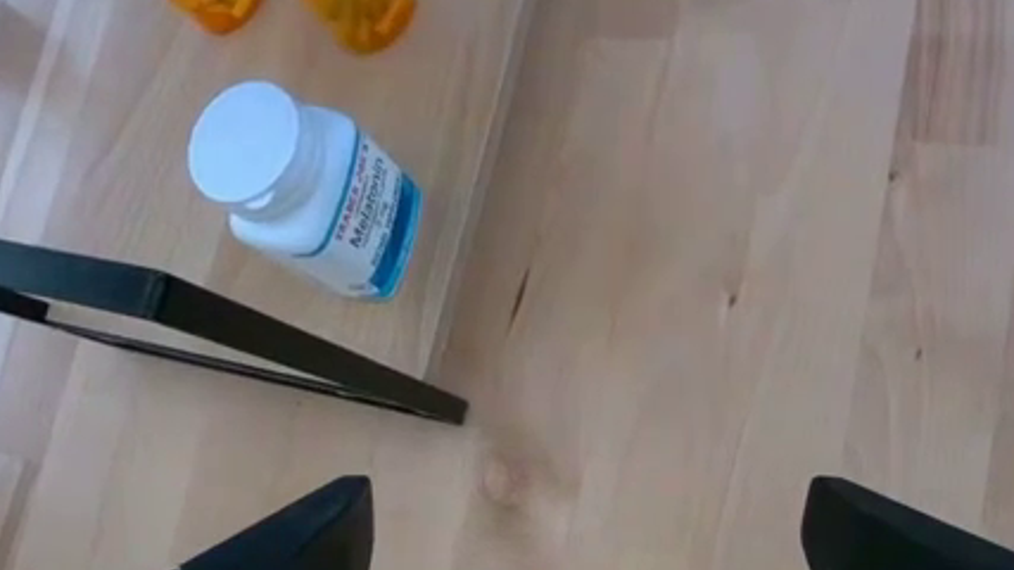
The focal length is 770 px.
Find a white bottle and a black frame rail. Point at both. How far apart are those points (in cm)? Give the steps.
White bottle: pixel (321, 200), depth ≈ 24.3 cm
Black frame rail: pixel (3, 276), depth ≈ 17.6 cm
Difference across the image ≈ 6.6 cm
Depth difference = 24.3 − 17.6 = 6.7 cm
Total distance = √(difference across the image² + depth difference²) = √(6.6² + 6.7²) = 9.4 cm
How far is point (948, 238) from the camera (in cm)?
28.5
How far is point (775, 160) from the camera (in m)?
0.310
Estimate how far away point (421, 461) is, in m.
0.333
